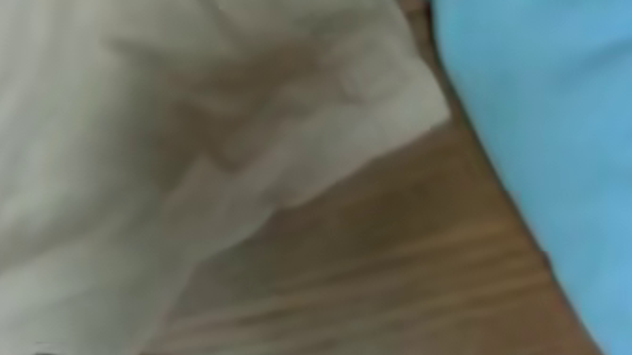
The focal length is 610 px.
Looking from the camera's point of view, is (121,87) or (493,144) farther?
(493,144)

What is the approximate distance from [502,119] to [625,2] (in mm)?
57

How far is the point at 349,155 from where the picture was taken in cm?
22.8

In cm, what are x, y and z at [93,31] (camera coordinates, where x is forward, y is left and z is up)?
(20.3, 7.6, 5.0)

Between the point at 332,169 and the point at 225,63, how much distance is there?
0.055m

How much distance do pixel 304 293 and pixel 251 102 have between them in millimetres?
78

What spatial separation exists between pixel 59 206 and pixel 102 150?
2.7 cm

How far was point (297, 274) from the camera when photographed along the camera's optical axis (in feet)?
0.781

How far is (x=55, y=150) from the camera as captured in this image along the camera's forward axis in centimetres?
21.3

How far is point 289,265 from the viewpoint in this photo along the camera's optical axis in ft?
0.776

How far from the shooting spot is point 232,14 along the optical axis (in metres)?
0.208

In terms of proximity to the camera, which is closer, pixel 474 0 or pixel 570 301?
pixel 474 0

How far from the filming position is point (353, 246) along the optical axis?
23.8cm

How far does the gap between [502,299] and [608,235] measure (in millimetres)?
47

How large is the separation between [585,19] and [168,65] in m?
0.147

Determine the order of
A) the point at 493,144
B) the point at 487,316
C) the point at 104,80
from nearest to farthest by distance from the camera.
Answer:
the point at 104,80
the point at 493,144
the point at 487,316

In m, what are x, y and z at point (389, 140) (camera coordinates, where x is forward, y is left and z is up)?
(0.228, -0.027, 0.014)

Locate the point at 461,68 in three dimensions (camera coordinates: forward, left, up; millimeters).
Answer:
(220, -51, 38)

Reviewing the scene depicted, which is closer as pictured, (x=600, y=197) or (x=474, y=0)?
(x=474, y=0)

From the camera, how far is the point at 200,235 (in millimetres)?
228

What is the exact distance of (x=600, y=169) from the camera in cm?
23.7

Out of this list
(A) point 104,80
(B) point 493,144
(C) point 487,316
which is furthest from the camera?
(C) point 487,316

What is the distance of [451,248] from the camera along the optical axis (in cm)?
24.3
